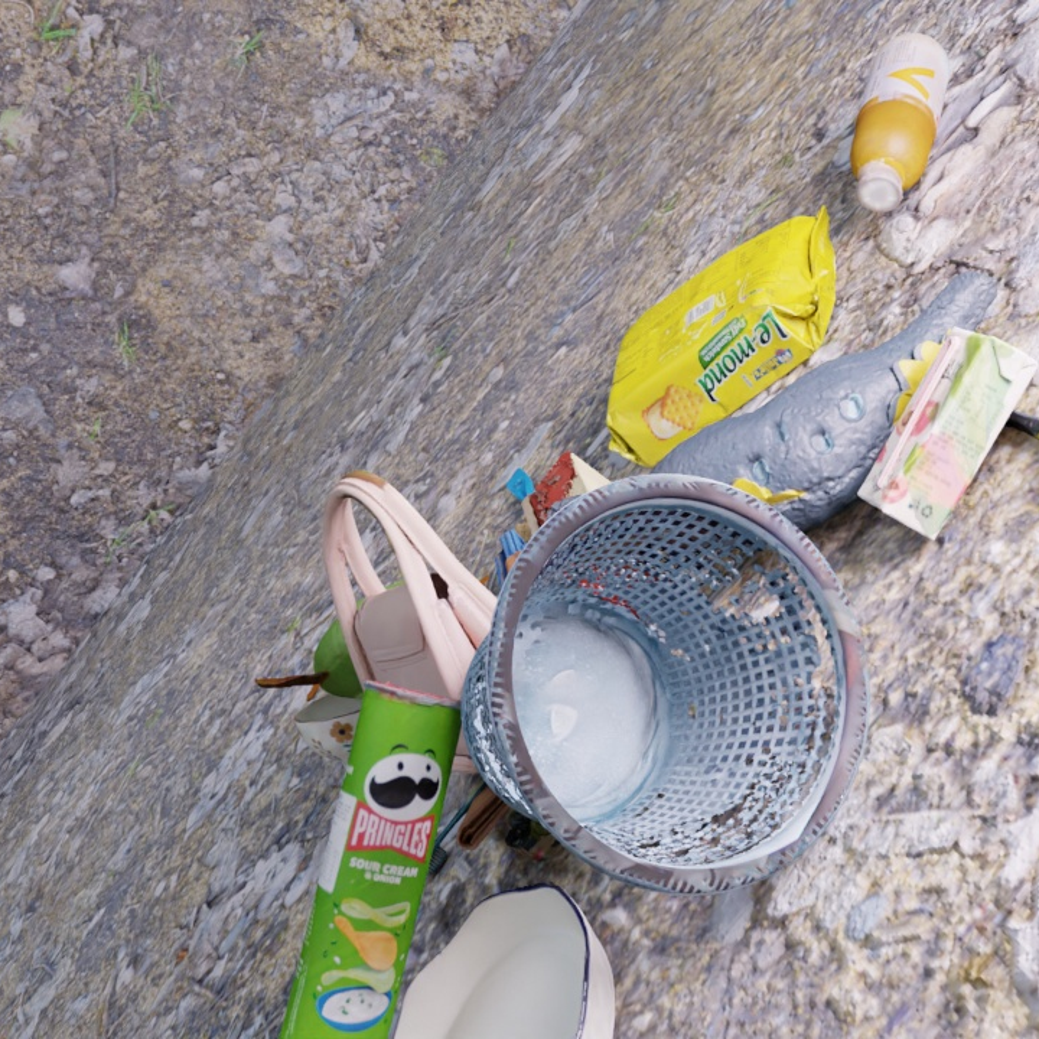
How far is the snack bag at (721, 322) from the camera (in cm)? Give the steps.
Edge pixels: (606, 421), (834, 253)
Real size ~ 24.6 cm
Size in pixels = sqrt((834 - 606)**2 + (421 - 253)**2) = 283 px
Focal length ~ 1320 px
Distance from the camera = focal length * real size / size in pixels = 1320 * 24.6 / 283 = 114.7 cm
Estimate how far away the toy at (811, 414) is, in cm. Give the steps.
Edge pixels: (658, 471), (987, 272)
Real size ~ 26.3 cm
Size in pixels = sqrt((987 - 658)**2 + (471 - 272)**2) = 385 px
Distance from the camera = focal length * real size / size in pixels = 1320 * 26.3 / 385 = 90.2 cm
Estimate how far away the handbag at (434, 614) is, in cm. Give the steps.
Edge pixels: (323, 520), (465, 675)
Real size ~ 15.7 cm
Size in pixels = sqrt((465 - 323)**2 + (675 - 520)**2) = 210 px
Distance from the camera = focal length * real size / size in pixels = 1320 * 15.7 / 210 = 98.7 cm
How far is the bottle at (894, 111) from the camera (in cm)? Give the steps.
Edge pixels: (918, 33), (874, 211)
Real size ~ 15.5 cm
Size in pixels = sqrt((918 - 874)**2 + (211 - 33)**2) = 183 px
Distance from the camera = focal length * real size / size in pixels = 1320 * 15.5 / 183 = 111.8 cm
